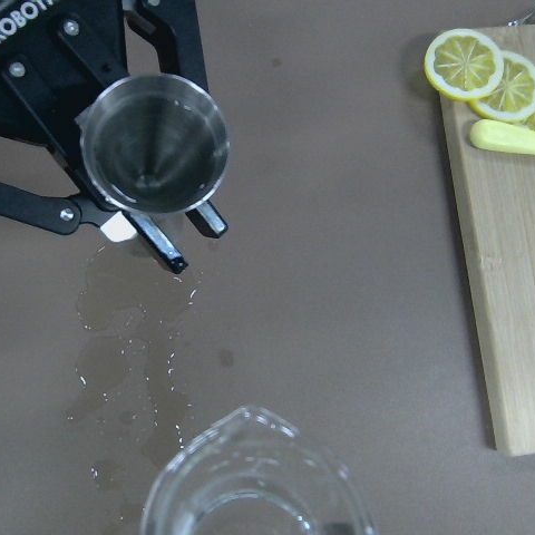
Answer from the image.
How far from the camera would you say the cup at pixel x=154, y=133 is in mm?

181

How wide do my fingers need to spread to hold the cup at pixel x=154, y=133 in mm?

47

